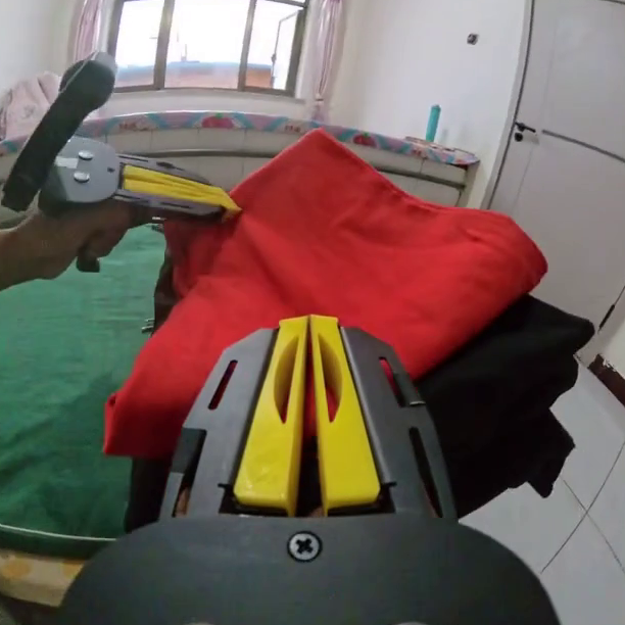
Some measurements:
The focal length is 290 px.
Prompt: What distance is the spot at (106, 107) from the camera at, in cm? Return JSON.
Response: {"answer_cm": 219.2}

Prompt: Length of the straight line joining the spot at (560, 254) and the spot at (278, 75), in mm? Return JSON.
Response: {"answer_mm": 3387}

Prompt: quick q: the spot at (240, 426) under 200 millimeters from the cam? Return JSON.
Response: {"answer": true}

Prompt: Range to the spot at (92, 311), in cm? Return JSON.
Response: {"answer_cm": 36.8}

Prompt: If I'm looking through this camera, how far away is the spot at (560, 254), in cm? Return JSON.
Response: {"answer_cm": 115.6}

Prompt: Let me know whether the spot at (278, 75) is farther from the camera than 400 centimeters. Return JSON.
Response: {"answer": false}

